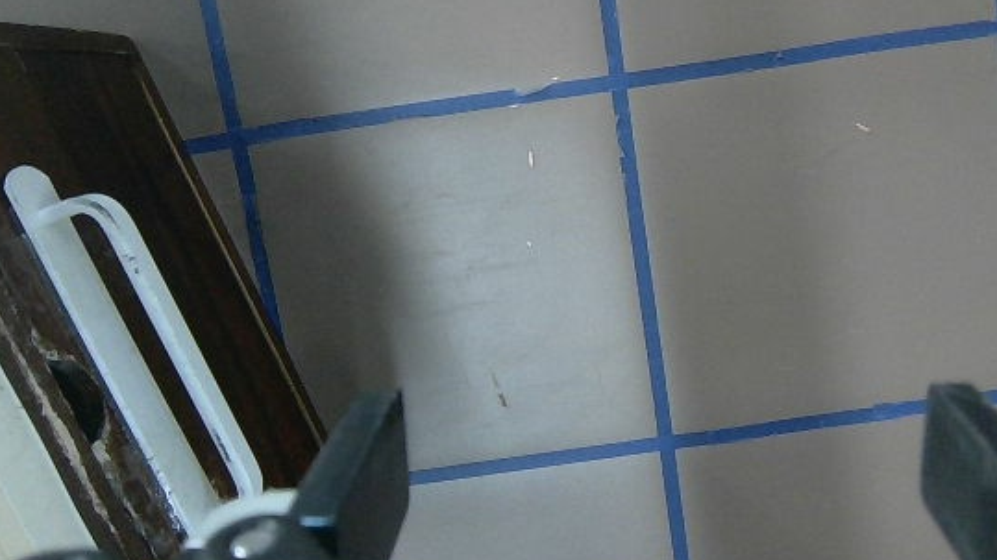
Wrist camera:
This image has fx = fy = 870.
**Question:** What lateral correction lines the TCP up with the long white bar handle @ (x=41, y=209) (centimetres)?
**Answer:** left: 25.5cm

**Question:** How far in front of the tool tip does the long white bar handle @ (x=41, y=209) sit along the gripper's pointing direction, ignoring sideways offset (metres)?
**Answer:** 0.206m

